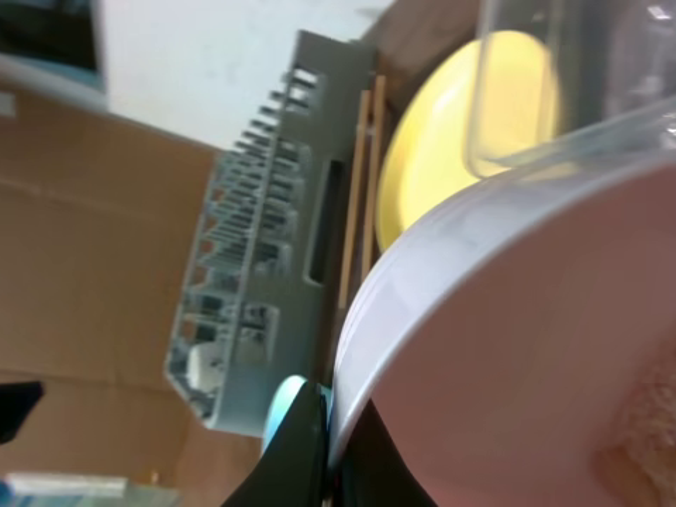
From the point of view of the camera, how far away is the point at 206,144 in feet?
3.759

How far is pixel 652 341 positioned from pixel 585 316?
0.073ft

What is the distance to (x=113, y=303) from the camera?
1028mm

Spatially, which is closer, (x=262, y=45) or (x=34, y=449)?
(x=262, y=45)

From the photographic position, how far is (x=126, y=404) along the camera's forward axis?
1.023 metres

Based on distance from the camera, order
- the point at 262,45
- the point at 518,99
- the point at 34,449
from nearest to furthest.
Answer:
1. the point at 518,99
2. the point at 262,45
3. the point at 34,449

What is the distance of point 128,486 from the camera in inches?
39.71

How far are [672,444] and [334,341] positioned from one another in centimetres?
35.9

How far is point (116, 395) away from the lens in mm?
1016

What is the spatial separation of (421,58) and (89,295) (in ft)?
2.945

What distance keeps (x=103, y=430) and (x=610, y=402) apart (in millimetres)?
1114

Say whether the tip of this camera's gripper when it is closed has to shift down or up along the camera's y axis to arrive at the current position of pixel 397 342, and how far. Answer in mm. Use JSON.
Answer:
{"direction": "up", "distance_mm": 21}

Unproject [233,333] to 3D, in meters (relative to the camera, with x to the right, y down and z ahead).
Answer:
(-0.108, 0.081, 0.466)

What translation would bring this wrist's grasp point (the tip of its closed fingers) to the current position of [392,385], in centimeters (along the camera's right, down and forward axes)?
(1.6, -0.2, 1.8)

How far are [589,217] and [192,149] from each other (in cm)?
114.4

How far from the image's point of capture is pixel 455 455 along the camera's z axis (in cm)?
12.5

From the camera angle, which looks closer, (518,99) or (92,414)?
(518,99)

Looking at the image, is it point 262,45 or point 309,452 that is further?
point 262,45

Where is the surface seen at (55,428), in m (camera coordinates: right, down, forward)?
(-0.607, 0.377, 0.961)

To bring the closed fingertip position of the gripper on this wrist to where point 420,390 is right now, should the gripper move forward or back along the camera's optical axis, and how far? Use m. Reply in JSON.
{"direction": "forward", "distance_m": 0.022}

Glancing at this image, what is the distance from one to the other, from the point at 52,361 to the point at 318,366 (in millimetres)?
783

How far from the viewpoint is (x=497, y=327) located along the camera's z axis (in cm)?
11.7

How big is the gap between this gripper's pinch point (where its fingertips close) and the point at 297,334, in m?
0.400

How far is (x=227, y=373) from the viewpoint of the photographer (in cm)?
45.8

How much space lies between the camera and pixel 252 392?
46.5cm

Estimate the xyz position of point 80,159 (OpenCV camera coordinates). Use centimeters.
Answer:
(-59.2, -21.6, 103.1)

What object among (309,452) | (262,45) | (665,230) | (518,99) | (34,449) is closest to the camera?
(309,452)
